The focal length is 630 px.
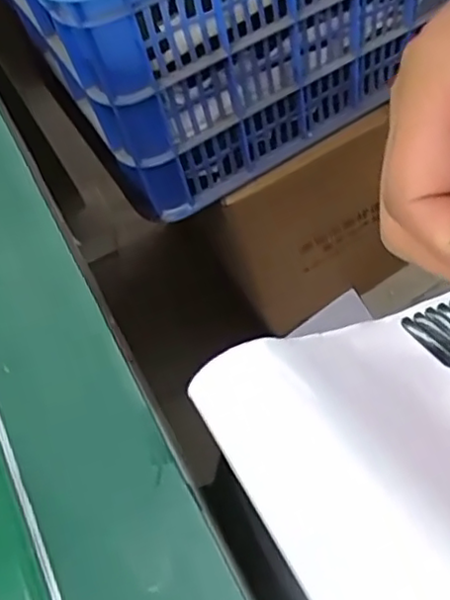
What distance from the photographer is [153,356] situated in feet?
3.94

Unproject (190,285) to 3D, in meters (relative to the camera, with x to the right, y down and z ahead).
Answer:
(-0.062, -0.033, 1.240)

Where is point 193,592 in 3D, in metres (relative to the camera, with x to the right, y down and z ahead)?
(-0.009, 0.095, 0.235)

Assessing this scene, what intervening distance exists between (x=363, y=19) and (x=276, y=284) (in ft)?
1.53

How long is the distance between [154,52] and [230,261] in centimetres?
71.0

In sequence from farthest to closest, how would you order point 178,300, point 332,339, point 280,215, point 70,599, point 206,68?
point 178,300 > point 280,215 > point 206,68 > point 332,339 > point 70,599

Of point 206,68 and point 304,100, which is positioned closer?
point 206,68

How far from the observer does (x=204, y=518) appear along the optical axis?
9.67 inches

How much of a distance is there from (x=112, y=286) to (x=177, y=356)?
0.569 ft

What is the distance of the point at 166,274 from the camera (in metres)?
1.23

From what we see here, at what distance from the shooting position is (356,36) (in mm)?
663

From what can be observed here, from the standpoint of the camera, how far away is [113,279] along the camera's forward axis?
1197mm

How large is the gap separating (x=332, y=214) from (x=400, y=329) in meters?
0.67

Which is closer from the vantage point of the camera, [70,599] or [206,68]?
[70,599]

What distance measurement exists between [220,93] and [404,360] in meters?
0.41

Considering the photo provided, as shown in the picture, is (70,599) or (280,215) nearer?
(70,599)

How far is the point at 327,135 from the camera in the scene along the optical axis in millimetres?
742

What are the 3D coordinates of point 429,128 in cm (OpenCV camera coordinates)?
(5.4, -4.5, 15.8)

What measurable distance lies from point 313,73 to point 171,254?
2.023 ft

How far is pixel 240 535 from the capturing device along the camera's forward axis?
0.29 m

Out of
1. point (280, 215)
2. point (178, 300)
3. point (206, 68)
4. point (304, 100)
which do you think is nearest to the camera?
point (206, 68)

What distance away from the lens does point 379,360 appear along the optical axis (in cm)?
29.7

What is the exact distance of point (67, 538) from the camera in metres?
0.25
